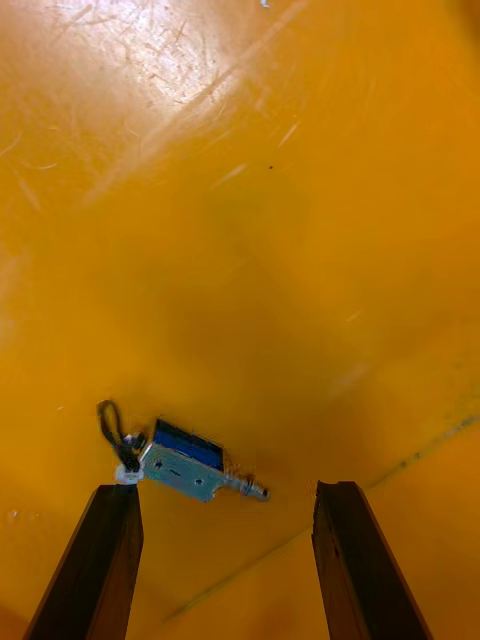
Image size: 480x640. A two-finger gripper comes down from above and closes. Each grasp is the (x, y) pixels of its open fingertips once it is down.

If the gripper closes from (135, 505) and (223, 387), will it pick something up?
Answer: Yes

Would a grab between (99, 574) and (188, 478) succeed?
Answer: No

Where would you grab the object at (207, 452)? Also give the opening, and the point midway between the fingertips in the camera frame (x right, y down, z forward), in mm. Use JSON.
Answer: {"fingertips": [[170, 493], [224, 424]], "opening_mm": 37, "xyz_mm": [-12, 56, 146]}

